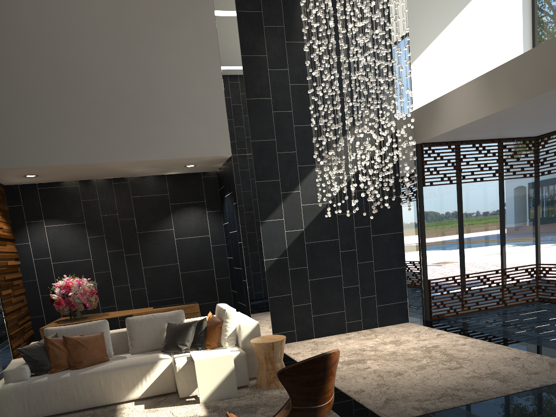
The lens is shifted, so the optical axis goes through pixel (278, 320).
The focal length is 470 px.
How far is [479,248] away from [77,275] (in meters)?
6.59

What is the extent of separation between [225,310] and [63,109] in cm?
334

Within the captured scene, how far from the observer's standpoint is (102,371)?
16.3ft

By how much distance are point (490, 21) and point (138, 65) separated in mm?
5533

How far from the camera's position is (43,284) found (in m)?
7.25

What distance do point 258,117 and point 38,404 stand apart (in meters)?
4.66

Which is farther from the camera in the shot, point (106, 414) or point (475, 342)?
point (475, 342)

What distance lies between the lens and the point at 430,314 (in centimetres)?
773

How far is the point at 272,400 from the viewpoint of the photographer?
466 centimetres

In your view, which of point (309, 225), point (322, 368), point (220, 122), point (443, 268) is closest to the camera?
point (322, 368)

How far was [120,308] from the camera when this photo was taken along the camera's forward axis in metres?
7.62

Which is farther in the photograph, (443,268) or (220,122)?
(443,268)

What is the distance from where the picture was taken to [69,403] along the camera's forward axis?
16.1 feet

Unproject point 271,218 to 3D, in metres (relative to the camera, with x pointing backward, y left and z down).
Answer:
(-6.82, 0.10, -1.49)

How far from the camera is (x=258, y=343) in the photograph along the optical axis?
4978 mm

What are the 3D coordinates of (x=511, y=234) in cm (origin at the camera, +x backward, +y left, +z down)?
(-806, -401, -148)

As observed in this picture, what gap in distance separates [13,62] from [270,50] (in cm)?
327

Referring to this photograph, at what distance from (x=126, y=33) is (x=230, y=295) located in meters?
4.02

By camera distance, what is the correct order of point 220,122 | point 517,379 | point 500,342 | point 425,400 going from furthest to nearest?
1. point 220,122
2. point 500,342
3. point 517,379
4. point 425,400

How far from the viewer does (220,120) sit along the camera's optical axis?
6.43m

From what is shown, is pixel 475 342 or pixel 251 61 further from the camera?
pixel 251 61

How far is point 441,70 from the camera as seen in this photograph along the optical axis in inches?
287

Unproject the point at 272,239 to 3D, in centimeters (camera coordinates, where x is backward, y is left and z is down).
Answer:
(-687, 8, -120)
